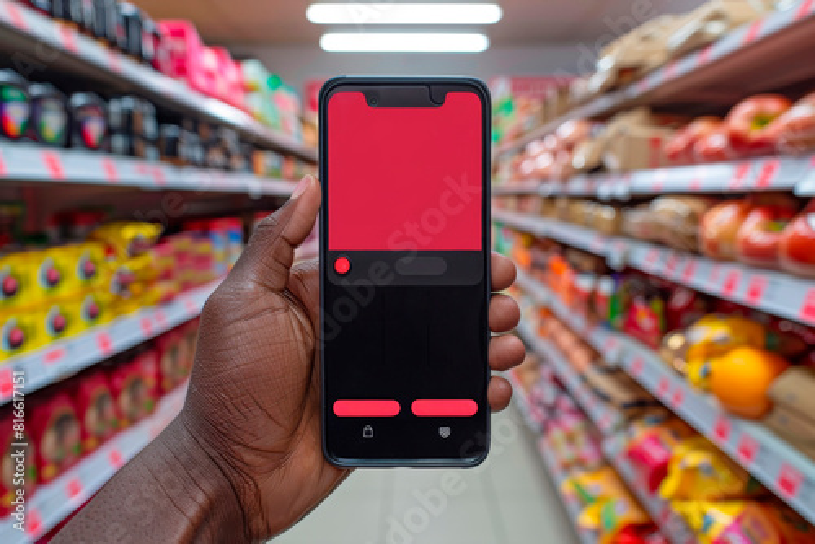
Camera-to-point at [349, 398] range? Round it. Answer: ~87 cm
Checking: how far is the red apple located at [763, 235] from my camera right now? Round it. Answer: ~112 cm
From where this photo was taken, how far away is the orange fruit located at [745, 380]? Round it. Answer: ~112 cm
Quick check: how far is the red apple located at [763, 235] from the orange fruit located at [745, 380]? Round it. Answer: ~20 cm
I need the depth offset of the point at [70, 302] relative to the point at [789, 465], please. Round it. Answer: ~21 cm
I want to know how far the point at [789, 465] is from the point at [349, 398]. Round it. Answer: ~56 cm
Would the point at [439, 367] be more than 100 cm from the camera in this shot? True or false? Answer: false
